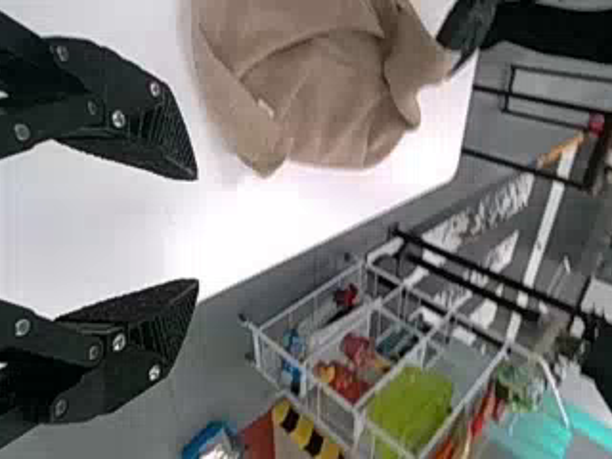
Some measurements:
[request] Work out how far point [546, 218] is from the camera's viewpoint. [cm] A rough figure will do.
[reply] roughly 510cm
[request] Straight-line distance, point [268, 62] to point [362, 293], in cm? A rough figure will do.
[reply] roughly 186cm
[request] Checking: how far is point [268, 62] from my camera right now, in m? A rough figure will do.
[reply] roughly 0.51m
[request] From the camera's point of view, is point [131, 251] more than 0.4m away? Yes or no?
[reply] yes
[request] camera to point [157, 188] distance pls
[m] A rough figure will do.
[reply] roughly 0.49m
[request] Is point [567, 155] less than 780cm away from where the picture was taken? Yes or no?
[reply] yes
